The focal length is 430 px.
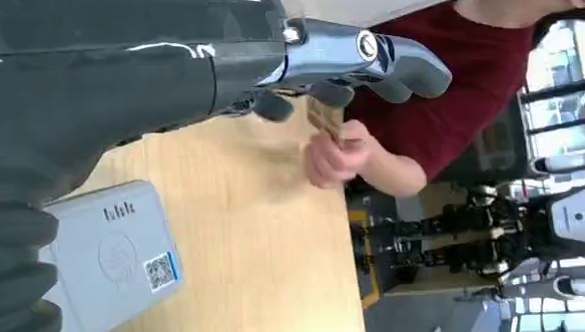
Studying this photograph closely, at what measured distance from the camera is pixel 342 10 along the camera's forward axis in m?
0.602

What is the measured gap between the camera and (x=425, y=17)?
73.3 cm

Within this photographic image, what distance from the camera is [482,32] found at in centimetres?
70.4

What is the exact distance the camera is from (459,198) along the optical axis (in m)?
2.143

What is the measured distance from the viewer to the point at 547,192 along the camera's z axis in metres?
1.878

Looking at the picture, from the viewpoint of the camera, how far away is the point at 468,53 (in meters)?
0.711

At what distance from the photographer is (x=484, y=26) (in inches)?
27.74
